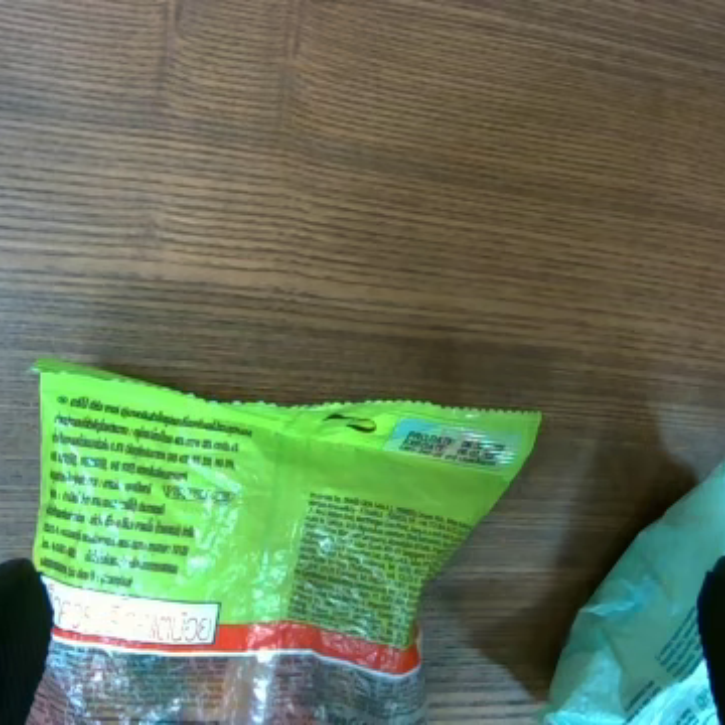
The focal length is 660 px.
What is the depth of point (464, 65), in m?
0.220
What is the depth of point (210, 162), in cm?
20.1
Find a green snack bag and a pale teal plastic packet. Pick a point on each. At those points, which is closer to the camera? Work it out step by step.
Green snack bag: pixel (252, 524), depth ≈ 17.9 cm
Pale teal plastic packet: pixel (633, 671), depth ≈ 21.4 cm
Depths: 17.9 < 21.4
Closer: green snack bag
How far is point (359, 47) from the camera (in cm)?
21.1
